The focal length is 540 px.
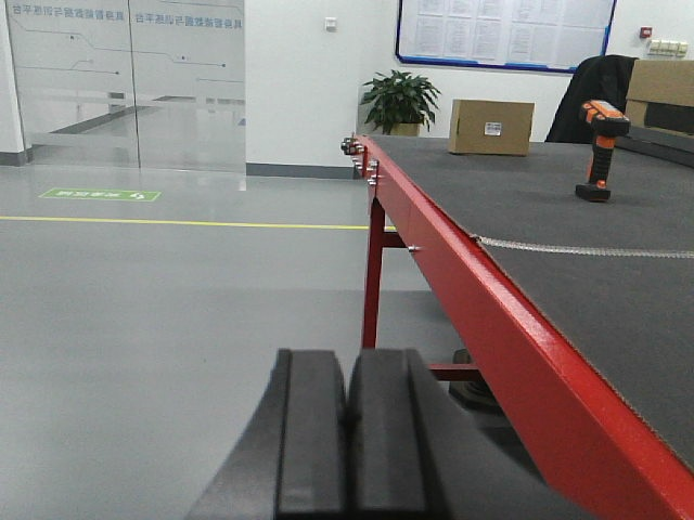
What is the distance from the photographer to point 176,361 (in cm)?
177.8

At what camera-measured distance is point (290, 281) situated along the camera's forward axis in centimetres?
244.3

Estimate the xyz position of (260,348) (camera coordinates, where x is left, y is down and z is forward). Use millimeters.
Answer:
(304, 368, 1880)

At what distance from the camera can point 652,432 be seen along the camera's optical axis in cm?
36.0

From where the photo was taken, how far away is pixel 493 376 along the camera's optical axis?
0.52m

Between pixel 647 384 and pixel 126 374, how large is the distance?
62.30 inches

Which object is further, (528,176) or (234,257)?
(234,257)

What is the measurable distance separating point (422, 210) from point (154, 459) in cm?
94.1

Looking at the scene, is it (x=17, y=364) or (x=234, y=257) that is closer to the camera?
(x=17, y=364)

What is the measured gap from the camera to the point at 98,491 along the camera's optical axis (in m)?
1.26

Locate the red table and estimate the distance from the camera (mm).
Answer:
[467,281], 710 mm

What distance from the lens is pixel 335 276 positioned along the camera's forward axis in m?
2.53

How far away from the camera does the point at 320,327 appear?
6.727 feet

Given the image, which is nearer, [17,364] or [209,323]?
[17,364]

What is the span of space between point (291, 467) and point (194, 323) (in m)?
2.04

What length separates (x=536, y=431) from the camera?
0.45 m

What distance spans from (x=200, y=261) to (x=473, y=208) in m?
1.88

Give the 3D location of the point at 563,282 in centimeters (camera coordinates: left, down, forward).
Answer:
(-26.5, 4.9, 67.5)
